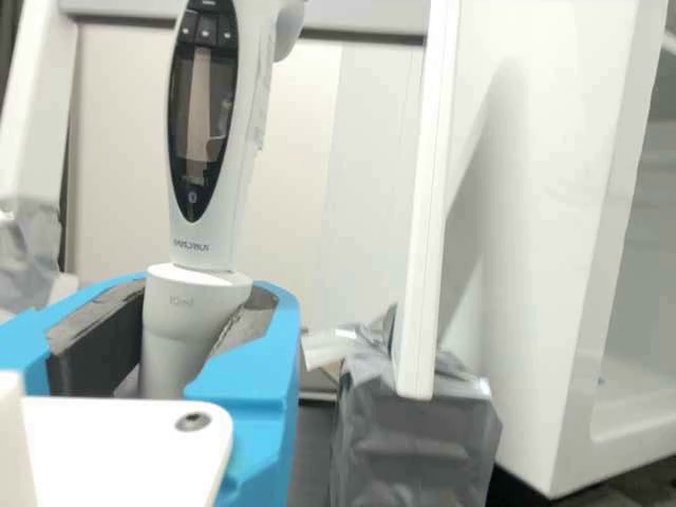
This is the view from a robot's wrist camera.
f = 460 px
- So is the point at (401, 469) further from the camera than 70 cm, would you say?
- no
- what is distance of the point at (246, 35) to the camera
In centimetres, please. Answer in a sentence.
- The point at (246, 35) sits 10.6 cm from the camera.
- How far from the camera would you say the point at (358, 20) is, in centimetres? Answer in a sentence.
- The camera sees the point at (358, 20) at a depth of 30.7 cm.
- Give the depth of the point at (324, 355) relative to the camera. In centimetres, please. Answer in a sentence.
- The point at (324, 355) sits 33.1 cm from the camera.
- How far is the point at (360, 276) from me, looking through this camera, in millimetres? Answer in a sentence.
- The point at (360, 276) has a depth from the camera of 487 mm.
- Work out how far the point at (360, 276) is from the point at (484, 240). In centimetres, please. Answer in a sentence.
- The distance of the point at (360, 276) from the point at (484, 240) is about 16.3 cm.
